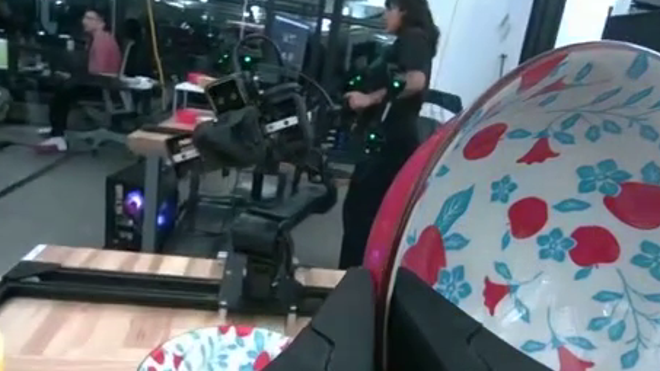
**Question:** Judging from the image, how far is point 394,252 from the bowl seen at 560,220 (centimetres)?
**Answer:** 8.6 centimetres

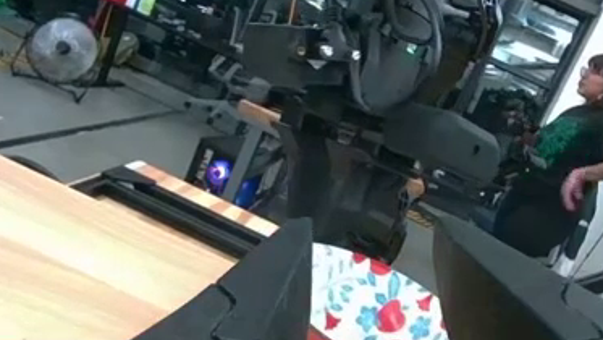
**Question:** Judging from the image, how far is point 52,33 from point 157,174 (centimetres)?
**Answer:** 329.8 centimetres

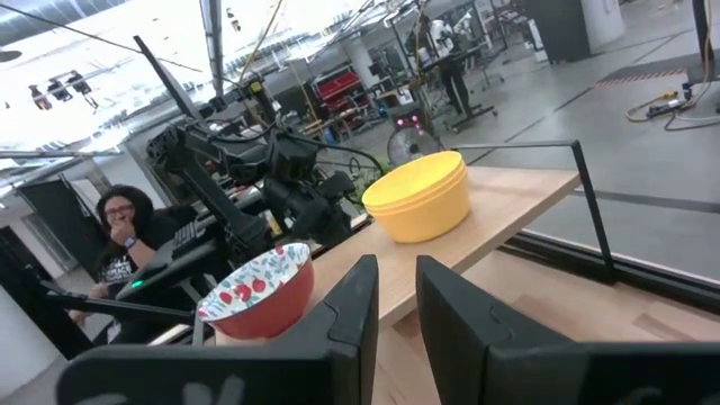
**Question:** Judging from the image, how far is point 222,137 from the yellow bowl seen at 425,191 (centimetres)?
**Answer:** 45.5 centimetres

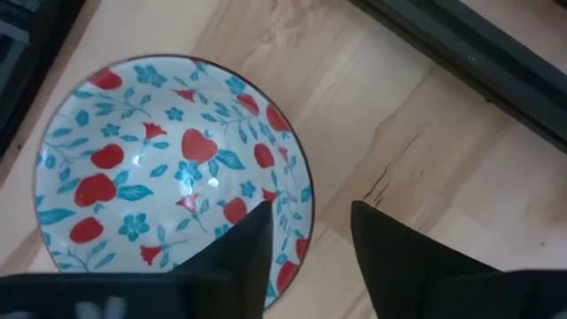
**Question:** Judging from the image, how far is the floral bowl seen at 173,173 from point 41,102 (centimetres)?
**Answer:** 10.5 centimetres

